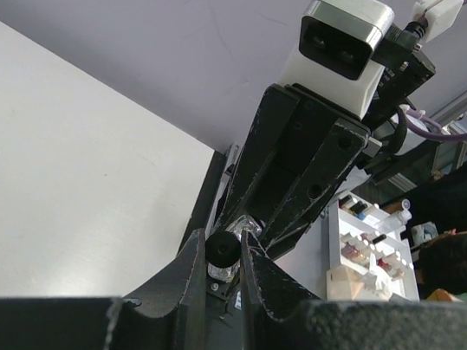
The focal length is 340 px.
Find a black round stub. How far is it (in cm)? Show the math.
Pixel: (223, 247)
Opposite edges: (223, 231), (223, 268)
Size in the image = 268 − 231 = 37 px
Actual size ≈ 1.6 cm
Distance from the camera = focal length × actual size ÷ size in the image = 340 × 1.6 ÷ 37 = 14.7 cm
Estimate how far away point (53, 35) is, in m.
0.742
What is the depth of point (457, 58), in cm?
60.4
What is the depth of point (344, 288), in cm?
74.0
